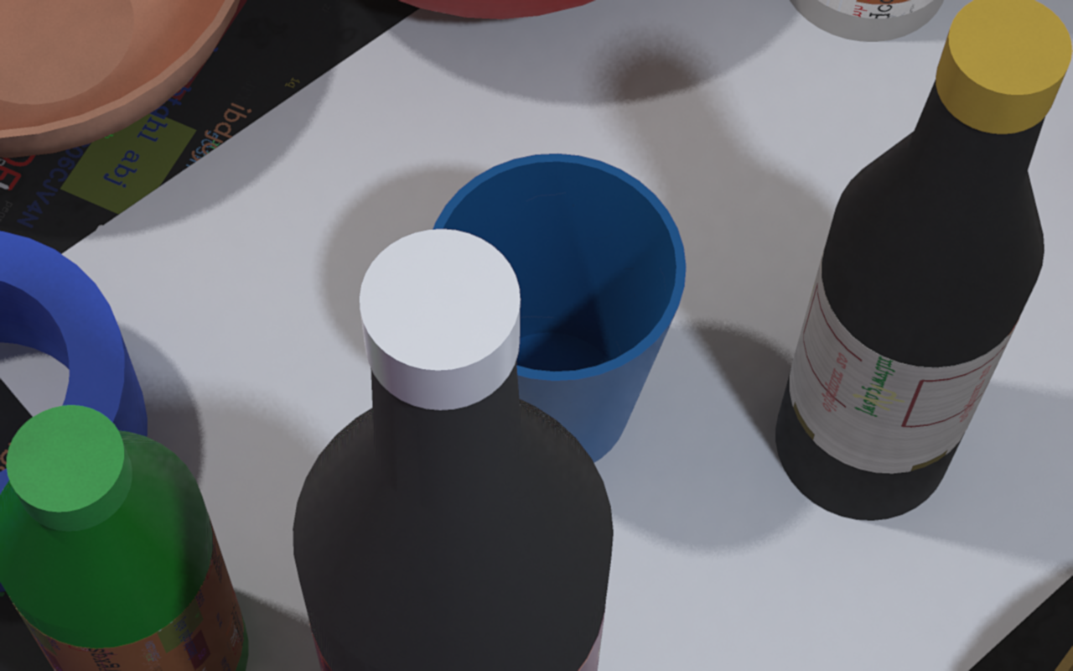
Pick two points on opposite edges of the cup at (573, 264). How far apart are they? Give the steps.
Actual size ~ 8.3 cm
Opposite edges: (519, 158), (640, 393)
Size in the image = sqrt((640 - 519)**2 + (393 - 158)**2) = 264 px
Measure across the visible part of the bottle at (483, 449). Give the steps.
Actual size ~ 6.1 cm
Opposite edges: (323, 449), (584, 449)
Size in the image = 584 - 323 = 261 px
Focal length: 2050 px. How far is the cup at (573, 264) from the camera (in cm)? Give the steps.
Distance = focal length * actual size / size in the image = 2050 * 8.3 / 264 = 64.5 cm
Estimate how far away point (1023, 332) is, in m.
0.723
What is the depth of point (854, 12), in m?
0.764
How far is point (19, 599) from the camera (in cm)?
55.6
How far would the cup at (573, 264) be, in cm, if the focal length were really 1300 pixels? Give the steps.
Distance = focal length * actual size / size in the image = 1300 * 8.3 / 264 = 40.9 cm
